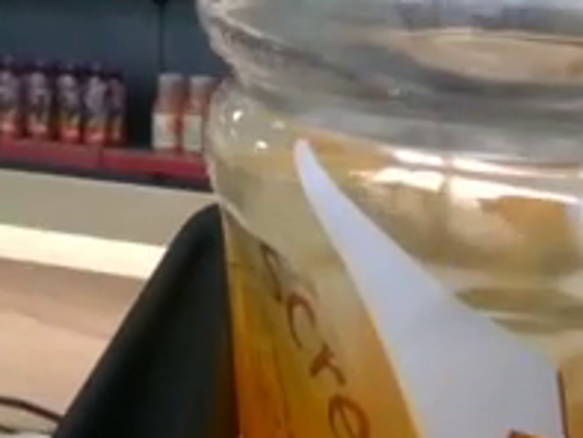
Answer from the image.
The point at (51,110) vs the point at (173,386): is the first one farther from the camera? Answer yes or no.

Yes.

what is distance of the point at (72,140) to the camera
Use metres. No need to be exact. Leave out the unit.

2.0

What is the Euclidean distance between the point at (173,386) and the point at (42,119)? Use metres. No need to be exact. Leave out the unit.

1.9

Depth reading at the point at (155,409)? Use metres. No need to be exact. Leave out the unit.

0.1

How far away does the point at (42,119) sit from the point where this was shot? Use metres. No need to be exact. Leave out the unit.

2.0

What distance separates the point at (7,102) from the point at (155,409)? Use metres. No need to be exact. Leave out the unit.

2.0

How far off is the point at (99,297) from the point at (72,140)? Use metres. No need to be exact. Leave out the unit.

1.4

